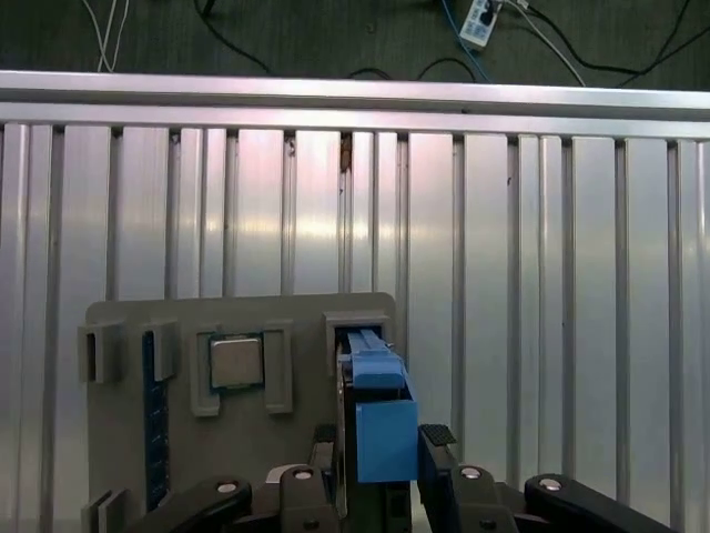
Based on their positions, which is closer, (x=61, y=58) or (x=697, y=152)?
(x=697, y=152)

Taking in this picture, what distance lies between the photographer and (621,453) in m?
0.311

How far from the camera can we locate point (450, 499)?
106mm

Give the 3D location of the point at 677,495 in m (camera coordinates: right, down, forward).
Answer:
(0.232, 0.160, 0.311)

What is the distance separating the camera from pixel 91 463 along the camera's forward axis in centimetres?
28.8

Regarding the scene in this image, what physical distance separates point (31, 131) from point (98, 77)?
0.059m

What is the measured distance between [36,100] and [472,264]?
0.327m

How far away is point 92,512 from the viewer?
0.876 feet

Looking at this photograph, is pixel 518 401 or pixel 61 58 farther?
pixel 61 58

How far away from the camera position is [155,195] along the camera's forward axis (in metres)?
0.303

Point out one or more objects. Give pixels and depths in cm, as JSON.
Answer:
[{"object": "blue memory stick", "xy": [149, 412], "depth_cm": 26.9}, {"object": "square chip", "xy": [234, 360], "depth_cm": 28.4}]

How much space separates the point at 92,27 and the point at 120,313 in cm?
120.7

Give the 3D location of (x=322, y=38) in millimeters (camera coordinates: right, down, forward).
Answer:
(-80, -616, 1156)

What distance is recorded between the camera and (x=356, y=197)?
309 mm

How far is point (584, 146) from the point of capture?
1.041 ft

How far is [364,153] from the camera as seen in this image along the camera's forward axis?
12.21 inches

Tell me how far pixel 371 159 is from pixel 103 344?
0.695 feet
